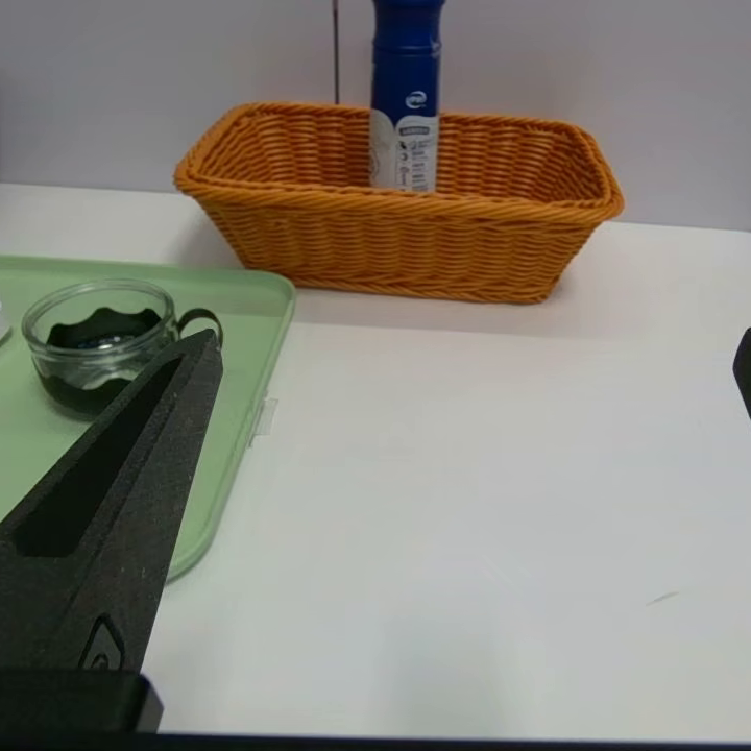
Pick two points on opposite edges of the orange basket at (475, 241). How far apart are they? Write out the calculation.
True span ≈ 27.2 cm
Opposite edges: (180, 189), (613, 216)
Span in pixels = sqrt((613 - 180)^2 + (216 - 189)^2) = 434 px
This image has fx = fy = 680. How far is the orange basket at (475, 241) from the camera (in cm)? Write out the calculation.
Depth = focal length * true span / span in pixels = 680 * 27.2 / 434 = 42.6 cm
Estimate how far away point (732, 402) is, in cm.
41.7
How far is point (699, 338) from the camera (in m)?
0.47
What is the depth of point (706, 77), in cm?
54.8
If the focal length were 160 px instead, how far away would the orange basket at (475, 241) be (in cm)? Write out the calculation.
Depth = focal length * true span / span in pixels = 160 * 27.2 / 434 = 10.0 cm
